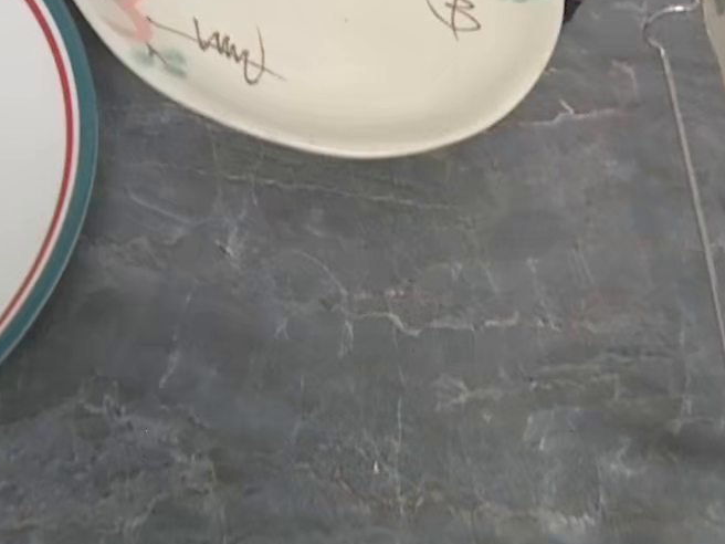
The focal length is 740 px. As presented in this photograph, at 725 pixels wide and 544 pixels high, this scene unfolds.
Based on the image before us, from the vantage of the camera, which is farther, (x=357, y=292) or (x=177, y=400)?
(x=357, y=292)

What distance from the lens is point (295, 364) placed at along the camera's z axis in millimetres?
235

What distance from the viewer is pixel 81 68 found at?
0.226 metres

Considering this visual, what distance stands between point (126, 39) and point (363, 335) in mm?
117

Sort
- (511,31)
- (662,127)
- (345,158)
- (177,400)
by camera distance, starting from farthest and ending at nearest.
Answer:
(662,127) → (511,31) → (345,158) → (177,400)

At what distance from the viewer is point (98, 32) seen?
234 mm

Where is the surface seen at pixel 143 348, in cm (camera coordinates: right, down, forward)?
(-6.5, 2.1, 22.6)

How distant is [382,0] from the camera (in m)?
0.287

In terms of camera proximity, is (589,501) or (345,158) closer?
(589,501)

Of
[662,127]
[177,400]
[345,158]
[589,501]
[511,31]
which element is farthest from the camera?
[662,127]

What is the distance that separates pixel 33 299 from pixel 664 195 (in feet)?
0.767

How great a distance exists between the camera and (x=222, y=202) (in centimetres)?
24.9

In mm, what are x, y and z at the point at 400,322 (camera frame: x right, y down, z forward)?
(13, 15, 249)

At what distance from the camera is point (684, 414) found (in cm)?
26.3

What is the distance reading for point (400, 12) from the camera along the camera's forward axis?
11.25 inches

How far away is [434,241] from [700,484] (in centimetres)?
11.9

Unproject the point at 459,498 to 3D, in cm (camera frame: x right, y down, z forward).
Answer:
(3.0, 6.5, 23.3)

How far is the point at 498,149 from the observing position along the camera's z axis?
284 mm

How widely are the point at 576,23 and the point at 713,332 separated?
13.5 cm

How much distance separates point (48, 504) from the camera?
206 mm

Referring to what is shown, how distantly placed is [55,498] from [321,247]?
105 mm

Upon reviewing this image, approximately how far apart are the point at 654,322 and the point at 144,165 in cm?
18.9
